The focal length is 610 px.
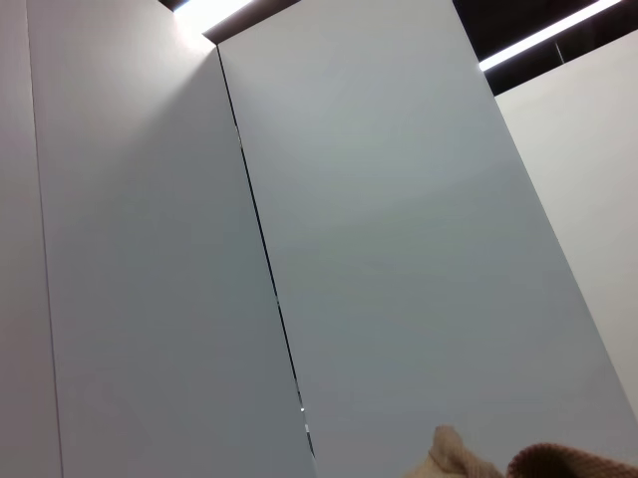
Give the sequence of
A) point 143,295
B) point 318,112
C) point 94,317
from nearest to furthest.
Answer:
point 94,317 → point 143,295 → point 318,112

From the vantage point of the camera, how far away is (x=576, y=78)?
2.537 metres

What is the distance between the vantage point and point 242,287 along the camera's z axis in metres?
0.921

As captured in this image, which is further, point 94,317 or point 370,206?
point 370,206

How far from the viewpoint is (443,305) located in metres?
0.872

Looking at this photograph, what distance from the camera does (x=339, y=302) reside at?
950mm

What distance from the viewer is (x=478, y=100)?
35.54 inches

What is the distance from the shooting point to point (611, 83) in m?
2.465

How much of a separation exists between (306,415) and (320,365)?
0.078 m

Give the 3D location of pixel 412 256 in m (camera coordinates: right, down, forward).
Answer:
(0.149, 0.022, 0.907)

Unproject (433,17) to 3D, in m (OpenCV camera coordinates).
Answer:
(0.189, -0.352, 0.959)

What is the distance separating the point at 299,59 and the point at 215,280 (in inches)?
17.51

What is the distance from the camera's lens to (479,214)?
0.872m

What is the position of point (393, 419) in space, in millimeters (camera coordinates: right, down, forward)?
(116, 256, 875)

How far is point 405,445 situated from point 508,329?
0.219 metres

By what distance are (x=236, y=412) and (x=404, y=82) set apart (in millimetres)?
561

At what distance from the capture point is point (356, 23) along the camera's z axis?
1.023 m

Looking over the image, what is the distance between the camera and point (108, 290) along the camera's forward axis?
662mm

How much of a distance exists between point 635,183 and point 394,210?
1789 mm

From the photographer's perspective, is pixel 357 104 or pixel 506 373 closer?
pixel 506 373

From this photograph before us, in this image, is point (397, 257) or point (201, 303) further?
point (397, 257)

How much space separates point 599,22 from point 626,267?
6.346ft

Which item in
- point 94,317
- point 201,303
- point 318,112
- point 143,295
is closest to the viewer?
point 94,317
